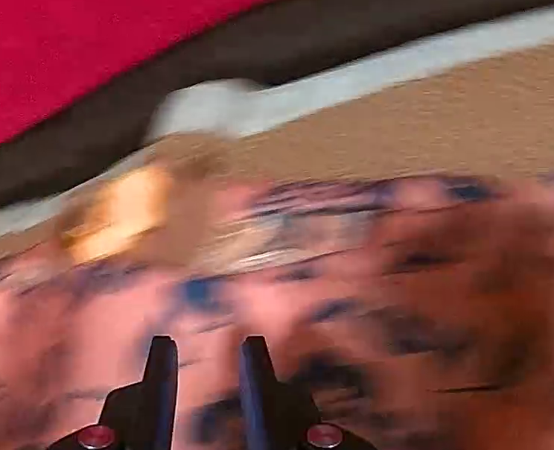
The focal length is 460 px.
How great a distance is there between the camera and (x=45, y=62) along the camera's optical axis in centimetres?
34.4

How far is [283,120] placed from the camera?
0.279 metres

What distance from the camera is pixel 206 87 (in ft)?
1.066

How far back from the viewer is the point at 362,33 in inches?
11.46

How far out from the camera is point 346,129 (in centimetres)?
25.6

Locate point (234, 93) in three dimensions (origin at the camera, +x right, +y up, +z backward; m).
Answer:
(-0.028, 0.092, -0.313)

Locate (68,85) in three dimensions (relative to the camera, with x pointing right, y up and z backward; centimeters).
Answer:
(-17.6, 12.2, -35.1)

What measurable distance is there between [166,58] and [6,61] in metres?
0.165

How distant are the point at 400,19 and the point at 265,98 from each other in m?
0.109

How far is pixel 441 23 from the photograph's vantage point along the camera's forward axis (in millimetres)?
275

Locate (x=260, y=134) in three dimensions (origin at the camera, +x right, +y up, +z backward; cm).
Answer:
(-0.9, 5.5, -27.8)

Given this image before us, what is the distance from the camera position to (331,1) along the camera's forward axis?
28.6cm

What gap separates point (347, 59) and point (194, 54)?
11.3 centimetres

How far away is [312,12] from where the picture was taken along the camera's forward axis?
0.292 meters

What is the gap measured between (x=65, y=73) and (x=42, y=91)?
0.103 ft

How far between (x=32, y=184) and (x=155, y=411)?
1.284ft

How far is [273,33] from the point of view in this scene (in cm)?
30.4

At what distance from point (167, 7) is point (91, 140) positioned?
0.138 meters
